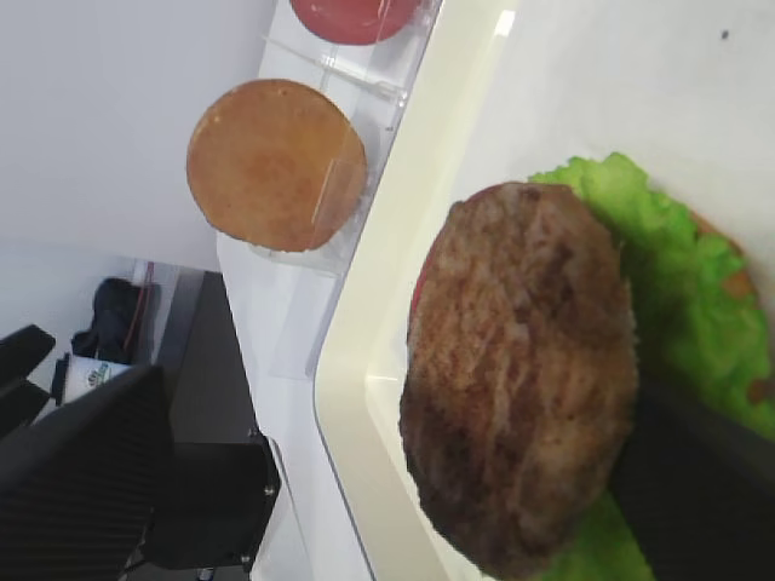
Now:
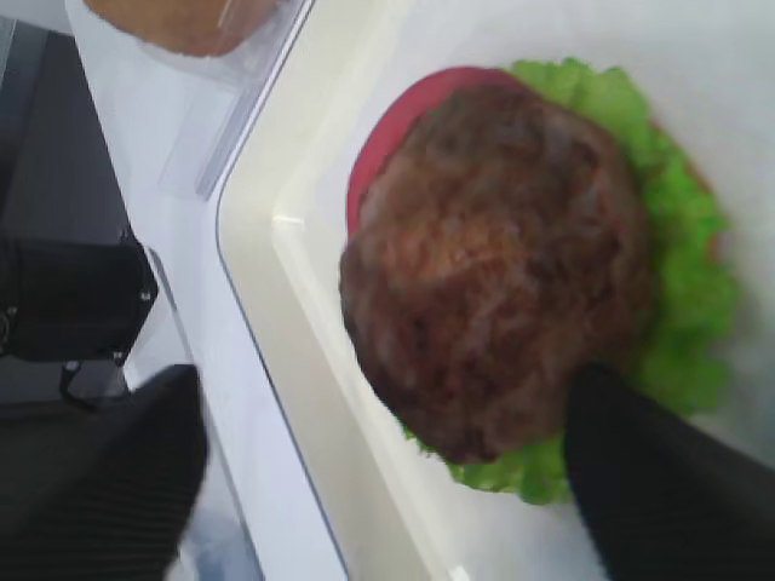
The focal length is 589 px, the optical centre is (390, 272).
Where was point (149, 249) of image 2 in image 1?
[272, 441]
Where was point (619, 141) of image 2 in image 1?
[628, 213]
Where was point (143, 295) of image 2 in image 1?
[267, 490]
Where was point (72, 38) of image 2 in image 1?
[220, 274]
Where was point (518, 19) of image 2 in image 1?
[542, 150]
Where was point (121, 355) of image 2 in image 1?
[249, 559]
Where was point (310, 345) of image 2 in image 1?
[400, 505]
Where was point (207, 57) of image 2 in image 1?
[306, 250]
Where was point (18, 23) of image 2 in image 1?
[181, 270]
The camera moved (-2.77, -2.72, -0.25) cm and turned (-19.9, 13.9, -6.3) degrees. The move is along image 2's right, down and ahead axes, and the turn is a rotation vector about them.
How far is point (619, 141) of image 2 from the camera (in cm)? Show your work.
Same point in image 1: (628, 213)
Lens distortion: small
Without the rotation = (628, 213) rotated by (19.9, -13.9, 6.3) degrees = (503, 22)
Disparity in y = 22 - 141 = -119 px
Pixels from centre = 22 - 272 = -250 px
Depth = (focal length · move down - pixels from centre · move ahead) / disparity = (589 · (-2.72) - (-250) · (-0.25)) / (-119) = (-1602.08 - 62.5) / (-119) = -1664.58 / (-119) = 14.0 cm
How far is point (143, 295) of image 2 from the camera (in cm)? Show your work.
Same point in image 1: (267, 490)
Lens distortion: small
Without the rotation = (267, 490) rotated by (19.9, -13.9, 6.3) degrees = (106, 262)
Disparity in x = 106 - 143 = -37 px
Pixels from centre = 106 - 390 = -284 px
Depth = (focal length · move right - pixels from centre · move ahead) / disparity = (589 · (-2.77) - (-284) · (-0.25)) / (-37) = (-1631.53 - 71) / (-37) = -1702.53 / (-37) = 46.0 cm
